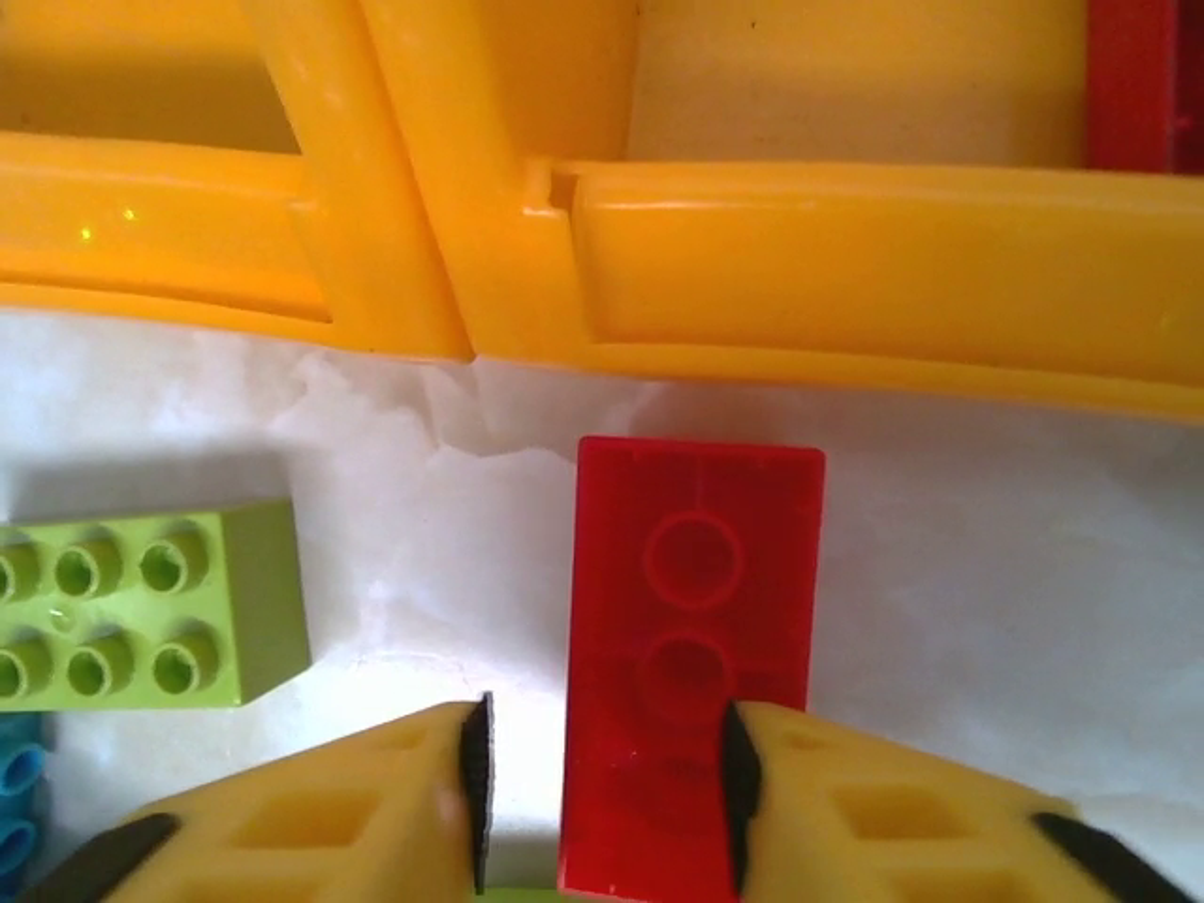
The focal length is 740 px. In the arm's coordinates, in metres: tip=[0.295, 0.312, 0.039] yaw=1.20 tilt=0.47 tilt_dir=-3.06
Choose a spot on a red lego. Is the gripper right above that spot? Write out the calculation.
Red lego: at (697, 565)
Spot straight below the gripper: (616, 720)
Offset right in the picture ≈ 0.011 m
Offset up in the picture ≈ 0.021 m
Picture right, in the arm's axes = (cos(yaw), sin(yaw)) = (cos(1.20), sin(1.20)) = (0.362, 0.932)
Picture up, in the arm's axes = (-sin(yaw), cos(yaw)) = (-0.932, 0.362)
Move = offset right × picture right + offset up × picture up = 0.011 × (0.362, 0.932) + 0.021 × (-0.932, 0.362) = (-0.016, 0.018) m
New position = tip + move = (0.295, 0.312) + (-0.016, 0.018) = (0.279, 0.330) m
Length of the move = √((-0.016)² + 0.018²) = 0.024 m
Lined up (within 0.02 m)? 0.024 ≥ 0.02, so no
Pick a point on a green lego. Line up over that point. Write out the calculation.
Green lego: at (142, 601)
Spot straight below the gripper: (616, 720)
Offset right in the picture ≈ -0.078 m
Offset up in the picture ≈ 0.011 m
Picture right, in the arm's axes = (cos(yaw), sin(yaw)) = (cos(1.20), sin(1.20)) = (0.362, 0.932)
Picture up, in the arm's axes = (-sin(yaw), cos(yaw)) = (-0.932, 0.362)
Move = offset right × picture right + offset up × picture up = -0.078 × (0.362, 0.932) + 0.011 × (-0.932, 0.362) = (-0.038, -0.069) m
New position = tip + move = (0.295, 0.312) + (-0.038, -0.069) = (0.257, 0.243) m
Length of the move = √((-0.038)² + (-0.069)²) = 0.079 m
Lined up before the move (within 0.02 m)? 0.079 ≥ 0.02, so no
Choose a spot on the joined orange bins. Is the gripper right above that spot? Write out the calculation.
Joined orange bins: at (849, 207)
Spot straight below the gripper: (616, 720)
Offset right in the picture ≈ 0.027 m
Offset up in the picture ≈ 0.060 m
Picture right, in the arm's axes = (cos(yaw), sin(yaw)) = (cos(1.20), sin(1.20)) = (0.362, 0.932)
Picture up, in the arm's axes = (-sin(yaw), cos(yaw)) = (-0.932, 0.362)
Move = offset right × picture right + offset up × picture up = 0.027 × (0.362, 0.932) + 0.060 × (-0.932, 0.362) = (-0.046, 0.047) m
New position = tip + move = (0.295, 0.312) + (-0.046, 0.047) = (0.249, 0.359) m
Length of the move = √((-0.046)² + 0.047²) = 0.066 m
Lined up (within 0.02 m)? 0.066 ≥ 0.02, so no
